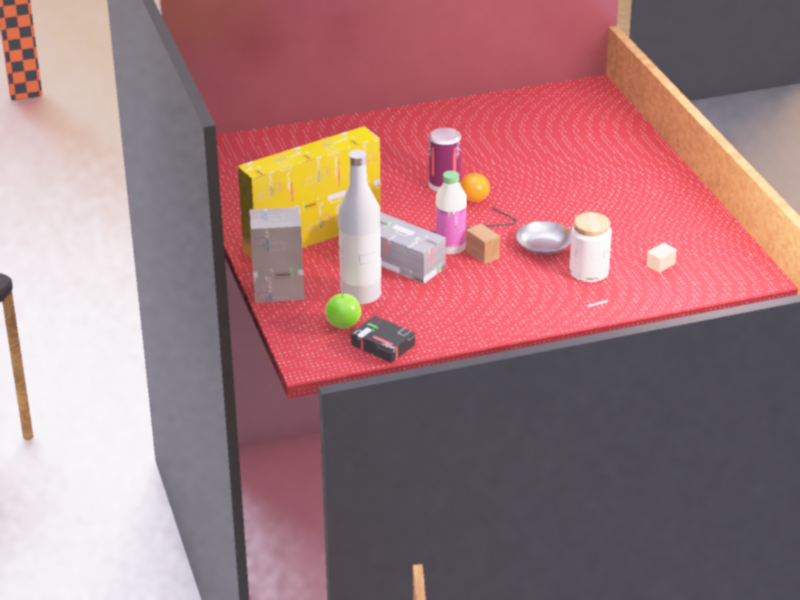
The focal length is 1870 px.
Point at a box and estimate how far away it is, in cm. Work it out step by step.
Location: (410, 249)
Opposite edges: (380, 239), (445, 265)
Span in pixels = √((445 - 380)² + (265 - 239)²) = 70 px
Physical span ≈ 13.5 cm
Distance = focal length × physical span / span in pixels = 1870 × 13.5 / 70 = 360.6 cm
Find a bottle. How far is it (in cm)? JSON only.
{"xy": [451, 213], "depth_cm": 361.5}
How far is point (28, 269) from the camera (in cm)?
523.2
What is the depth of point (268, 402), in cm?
450.9
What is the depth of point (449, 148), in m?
3.798
